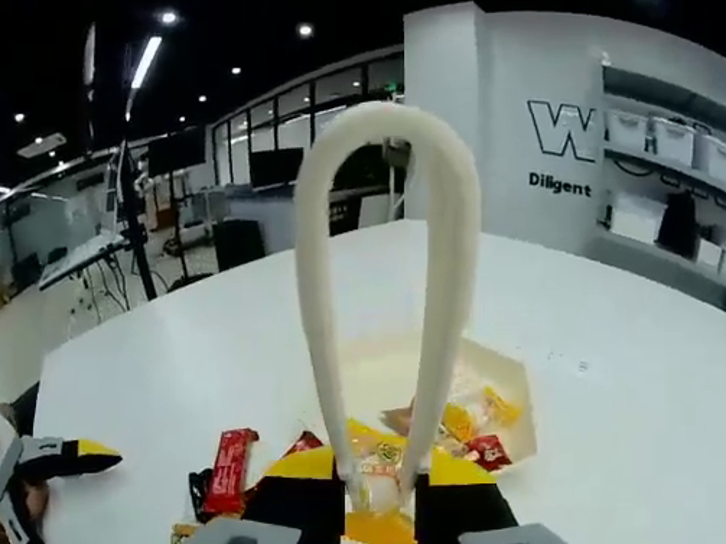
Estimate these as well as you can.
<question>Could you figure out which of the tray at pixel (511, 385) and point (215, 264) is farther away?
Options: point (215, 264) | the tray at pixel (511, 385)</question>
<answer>point (215, 264)</answer>
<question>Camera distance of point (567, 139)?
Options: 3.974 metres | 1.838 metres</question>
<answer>1.838 metres</answer>
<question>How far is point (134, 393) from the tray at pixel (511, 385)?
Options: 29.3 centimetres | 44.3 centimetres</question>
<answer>44.3 centimetres</answer>
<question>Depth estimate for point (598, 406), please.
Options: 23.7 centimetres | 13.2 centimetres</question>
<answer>23.7 centimetres</answer>
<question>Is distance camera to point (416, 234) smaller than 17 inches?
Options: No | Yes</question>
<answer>No</answer>
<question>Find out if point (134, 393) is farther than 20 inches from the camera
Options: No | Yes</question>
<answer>No</answer>
